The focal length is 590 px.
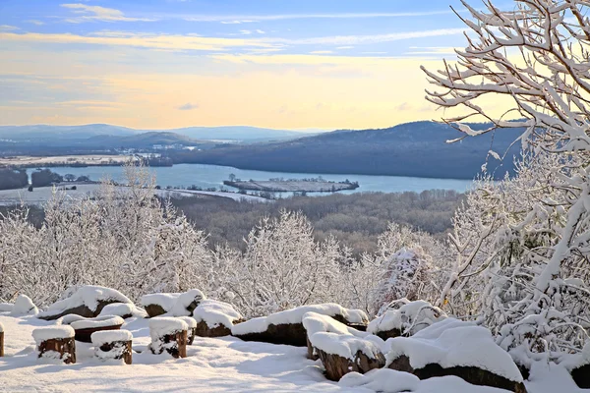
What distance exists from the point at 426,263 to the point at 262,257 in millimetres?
10268

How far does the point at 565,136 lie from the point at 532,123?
1.99 feet

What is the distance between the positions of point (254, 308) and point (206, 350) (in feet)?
47.1

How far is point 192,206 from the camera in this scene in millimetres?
69875

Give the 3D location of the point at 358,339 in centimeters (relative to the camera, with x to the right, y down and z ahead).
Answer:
(87, 196, 802)

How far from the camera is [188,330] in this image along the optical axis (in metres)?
8.78

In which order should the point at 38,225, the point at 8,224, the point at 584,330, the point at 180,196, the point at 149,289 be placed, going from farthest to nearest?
1. the point at 180,196
2. the point at 38,225
3. the point at 8,224
4. the point at 149,289
5. the point at 584,330

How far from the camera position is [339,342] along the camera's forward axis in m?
7.87

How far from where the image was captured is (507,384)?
6848mm

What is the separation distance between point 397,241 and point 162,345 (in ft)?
85.8

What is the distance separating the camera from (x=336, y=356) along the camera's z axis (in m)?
7.69

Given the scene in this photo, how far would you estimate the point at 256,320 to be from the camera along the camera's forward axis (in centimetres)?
1051

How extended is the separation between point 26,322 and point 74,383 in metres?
5.67

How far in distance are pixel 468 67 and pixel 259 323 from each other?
580cm

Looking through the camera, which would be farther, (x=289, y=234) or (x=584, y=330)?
(x=289, y=234)

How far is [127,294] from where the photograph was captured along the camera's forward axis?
2273 cm

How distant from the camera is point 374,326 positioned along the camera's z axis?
9.71 m

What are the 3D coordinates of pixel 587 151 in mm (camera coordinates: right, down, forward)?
(3490, -534, 6980)

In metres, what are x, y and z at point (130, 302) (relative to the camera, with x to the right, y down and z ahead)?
(-3.55, 2.28, 12.62)

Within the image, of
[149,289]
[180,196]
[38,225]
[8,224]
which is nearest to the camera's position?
[149,289]

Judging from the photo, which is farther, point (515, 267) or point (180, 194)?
point (180, 194)

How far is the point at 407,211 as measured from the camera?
72875mm

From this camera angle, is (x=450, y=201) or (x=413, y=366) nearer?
(x=413, y=366)
